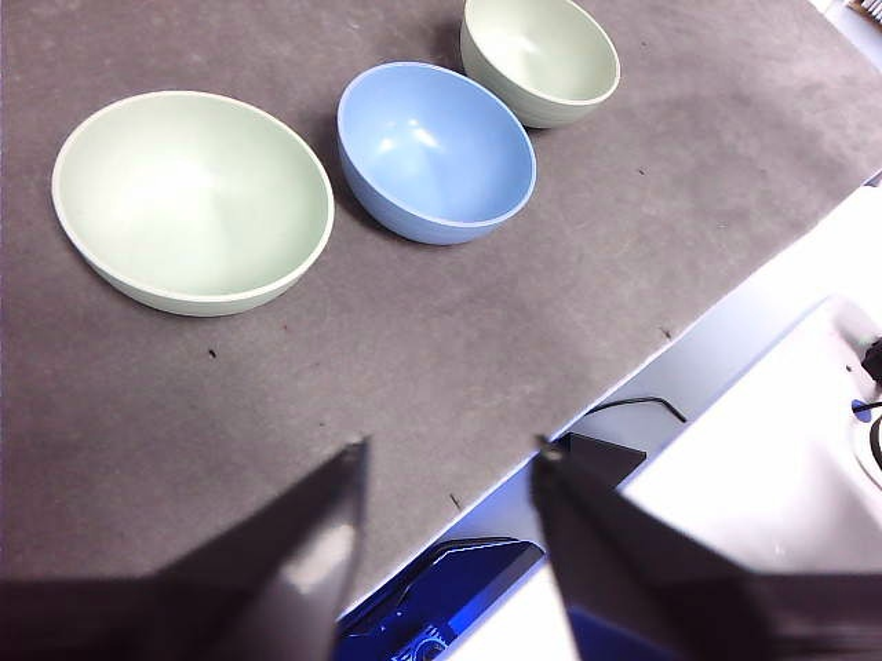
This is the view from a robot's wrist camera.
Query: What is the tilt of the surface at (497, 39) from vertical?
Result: around 48°
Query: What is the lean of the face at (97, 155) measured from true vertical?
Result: around 25°
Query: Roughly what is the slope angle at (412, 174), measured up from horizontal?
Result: around 5°
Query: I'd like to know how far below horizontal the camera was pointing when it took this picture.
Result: around 56°
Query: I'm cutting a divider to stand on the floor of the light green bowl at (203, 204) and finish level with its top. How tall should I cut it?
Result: around 0.053 metres
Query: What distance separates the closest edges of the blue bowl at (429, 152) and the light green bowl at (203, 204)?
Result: around 0.016 metres
